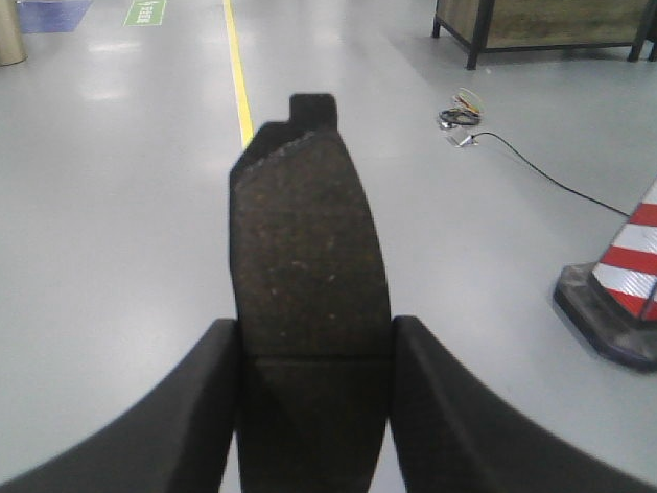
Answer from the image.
Let me know whether point (485, 433) is farther from the camera than 0.1 metres. Yes or no?
Answer:
No
Point (75, 79) vs point (472, 178): is the first one nearer the camera? Yes or no?
Answer:
No
Between point (80, 351) and point (404, 72), which is further from where the shot was taken?
Answer:
Point (404, 72)
Checking: how far is point (628, 17) from my camera right now? Use m.
Answer:
3.03 metres
